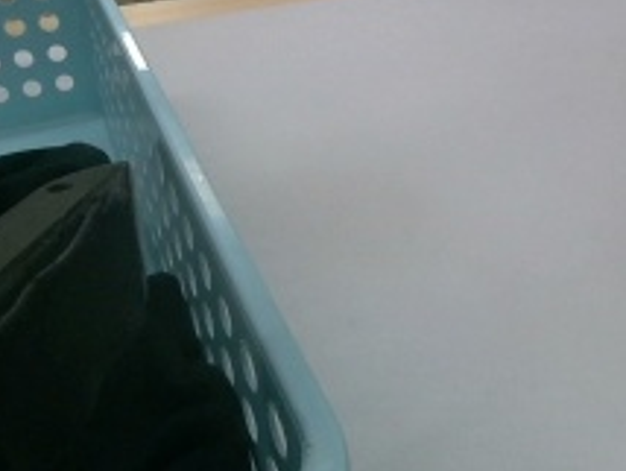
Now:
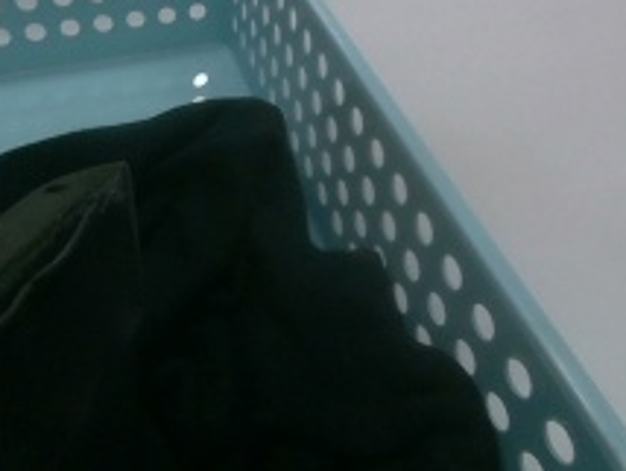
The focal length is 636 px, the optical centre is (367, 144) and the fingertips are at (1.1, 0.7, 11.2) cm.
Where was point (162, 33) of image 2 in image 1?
[30, 107]
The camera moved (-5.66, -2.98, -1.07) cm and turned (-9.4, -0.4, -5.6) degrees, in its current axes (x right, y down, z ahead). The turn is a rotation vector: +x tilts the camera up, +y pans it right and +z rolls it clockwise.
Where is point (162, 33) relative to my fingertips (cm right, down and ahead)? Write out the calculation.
In image 1: (30, 107)
Lens distortion: small
Without the rotation = (30, 107) rotated by (9.4, 0.4, 5.6) degrees = (37, -33)
Shift in x = 37 - 162 = -125 px
Pixels from centre = 37 - 367 = -330 px
Depth = (focal length × move right - pixels from centre × move ahead) / shift = (636 × (-5.66) - (-330) × (-1.07)) / (-125) = (-3599.76 - 353.1) / (-125) = -3952.86 / (-125) = 31.6 cm
Right of the camera = (x - centre x) × depth / focal length = (162 - 367) × 31.6 / 636 = -10.2 cm
Down from the camera = (y - centre y) × depth / focal length = (33 - 144) × 31.6 / 636 = -5.5 cm
From the fingertips = (right, down, depth) - fingertips = (-10.2, -5.5, 31.6) - (1.1, 0.7, 11.2) = (-11.3, -6.2, 20.4) cm
Would closing now pinch that exact spot? no
